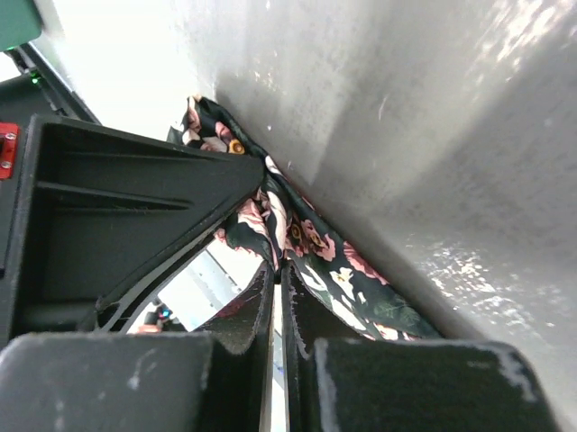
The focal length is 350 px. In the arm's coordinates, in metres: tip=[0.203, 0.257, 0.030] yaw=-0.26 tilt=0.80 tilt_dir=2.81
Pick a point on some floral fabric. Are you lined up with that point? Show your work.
Floral fabric: pixel (277, 227)
Going straight down, the gripper lands at: (295, 254)
Offset right in the picture: about -0.001 m
Offset up in the picture: about 0.024 m
Picture right, in the arm's axes = (cos(yaw), sin(yaw)) = (cos(-0.26), sin(-0.26)) = (0.966, -0.257)
Picture up, in the arm's axes = (-sin(yaw), cos(yaw)) = (0.257, 0.966)
Move = offset right * picture right + offset up * picture up = -0.001 * (0.966, -0.257) + 0.024 * (0.257, 0.966) = (0.005, 0.023) m
Goal = tip + move = (0.203, 0.257) + (0.005, 0.023) = (0.208, 0.280) m
Distance to move = sqrt(0.005^2 + 0.023^2) = 0.024 m
Lined up (within 0.02 m)? 0.024 >= 0.02, so no
